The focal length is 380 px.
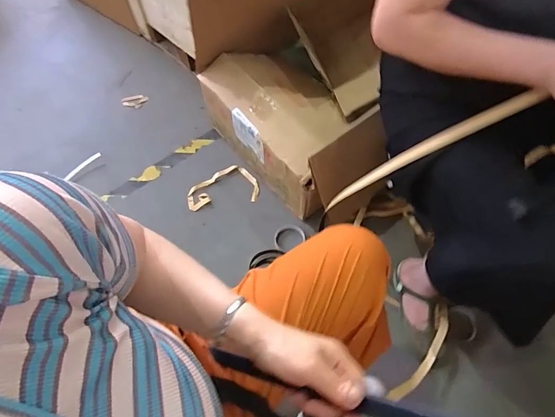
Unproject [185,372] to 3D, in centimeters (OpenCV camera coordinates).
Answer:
(-6.6, 11.7, 27.0)

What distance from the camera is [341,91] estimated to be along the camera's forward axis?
1.057m

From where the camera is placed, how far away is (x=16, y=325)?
0.186 meters

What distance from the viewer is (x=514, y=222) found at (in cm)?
53.8

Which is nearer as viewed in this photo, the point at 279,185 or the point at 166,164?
the point at 279,185

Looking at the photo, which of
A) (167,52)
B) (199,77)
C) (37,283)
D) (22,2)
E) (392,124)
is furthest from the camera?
(22,2)

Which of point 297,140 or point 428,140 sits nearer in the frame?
point 428,140

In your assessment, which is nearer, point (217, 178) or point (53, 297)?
point (53, 297)

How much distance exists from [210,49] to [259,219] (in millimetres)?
480

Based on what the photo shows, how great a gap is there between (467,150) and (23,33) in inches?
71.55

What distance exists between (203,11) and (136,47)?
697 millimetres

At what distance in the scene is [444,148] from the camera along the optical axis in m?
0.612

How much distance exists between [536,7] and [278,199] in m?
0.705

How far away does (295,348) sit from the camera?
34.3 centimetres

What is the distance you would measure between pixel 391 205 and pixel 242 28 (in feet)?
2.066

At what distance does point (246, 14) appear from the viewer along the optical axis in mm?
993

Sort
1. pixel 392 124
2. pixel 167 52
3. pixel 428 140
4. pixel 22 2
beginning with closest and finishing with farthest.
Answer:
pixel 428 140, pixel 392 124, pixel 167 52, pixel 22 2

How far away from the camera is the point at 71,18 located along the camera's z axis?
5.196 ft

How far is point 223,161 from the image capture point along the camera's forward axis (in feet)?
3.727

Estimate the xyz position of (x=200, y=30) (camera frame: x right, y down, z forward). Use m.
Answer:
(-0.195, -0.451, 0.957)

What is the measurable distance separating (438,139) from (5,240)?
1.979 ft

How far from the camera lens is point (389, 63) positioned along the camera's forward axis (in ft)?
2.175

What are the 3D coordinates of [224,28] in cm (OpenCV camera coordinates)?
(-14.0, -47.2, 99.4)
